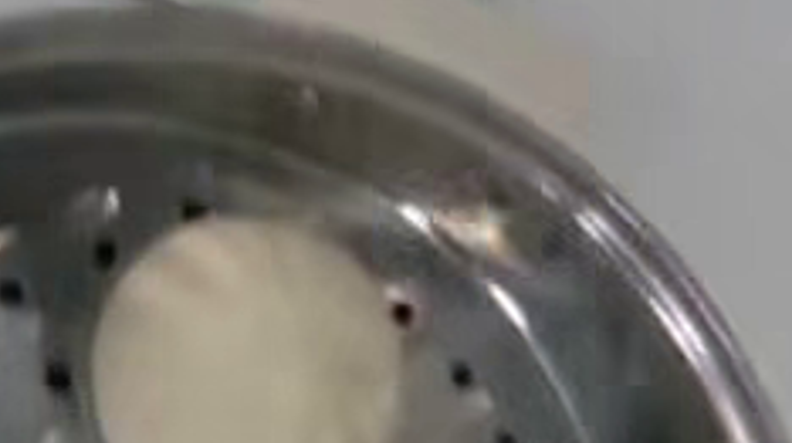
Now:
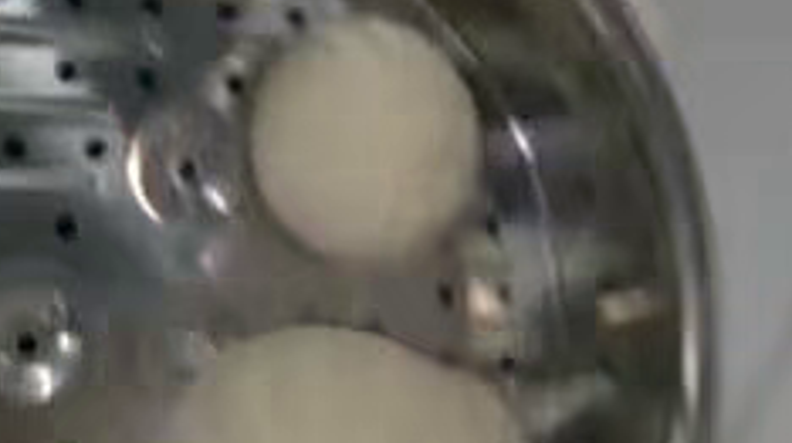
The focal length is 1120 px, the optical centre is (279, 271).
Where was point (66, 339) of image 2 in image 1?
out of view
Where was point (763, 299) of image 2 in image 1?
out of view
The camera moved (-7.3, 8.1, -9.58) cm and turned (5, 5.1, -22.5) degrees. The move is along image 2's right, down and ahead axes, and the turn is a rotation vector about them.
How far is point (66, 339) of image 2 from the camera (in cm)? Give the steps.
Same point in image 1: out of view, so can't triangulate
Estimated depth ≈ 33.3 cm
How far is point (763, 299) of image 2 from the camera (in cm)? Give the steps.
Same point in image 1: out of view, so can't triangulate
Estimated depth ≈ 65.2 cm
